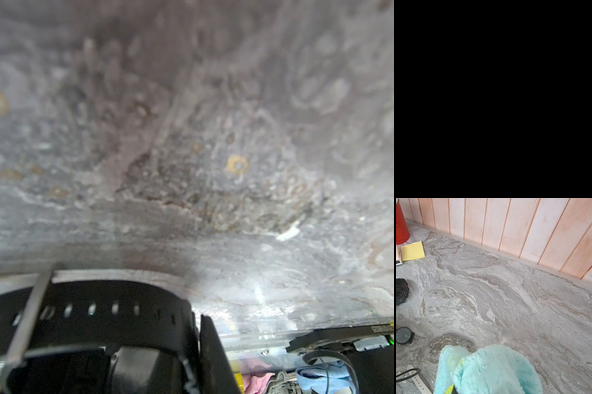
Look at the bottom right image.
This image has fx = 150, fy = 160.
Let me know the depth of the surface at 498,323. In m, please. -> The depth of the surface at 498,323 is 0.386 metres.
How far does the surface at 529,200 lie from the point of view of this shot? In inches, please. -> Looking through the camera, the surface at 529,200 is about 17.6 inches away.
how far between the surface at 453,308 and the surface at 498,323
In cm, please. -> The distance separating the surface at 453,308 and the surface at 498,323 is roughly 12.3 centimetres.
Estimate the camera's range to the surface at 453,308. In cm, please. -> The camera sees the surface at 453,308 at a depth of 39.0 centimetres.
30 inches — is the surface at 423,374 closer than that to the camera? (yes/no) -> Yes.
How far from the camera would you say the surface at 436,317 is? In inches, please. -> The z-distance from the camera to the surface at 436,317 is 14.5 inches.
